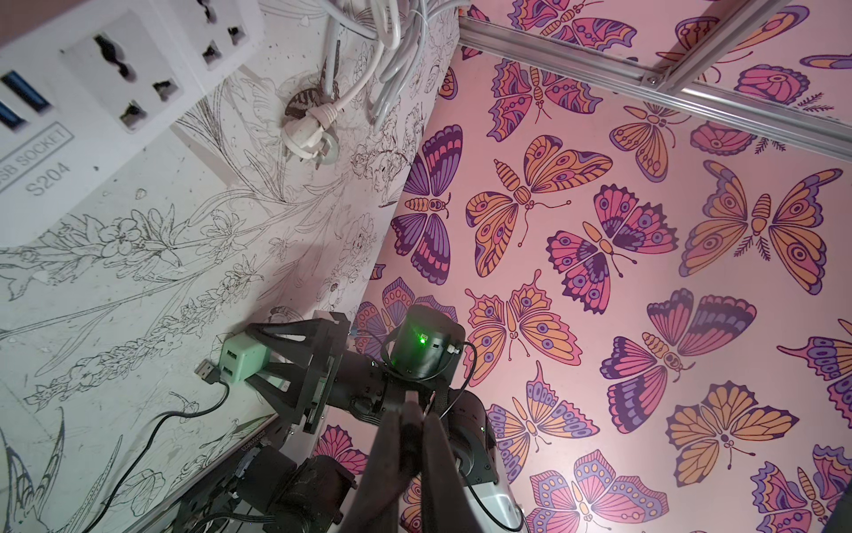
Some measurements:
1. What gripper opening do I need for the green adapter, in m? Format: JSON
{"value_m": 0.043}
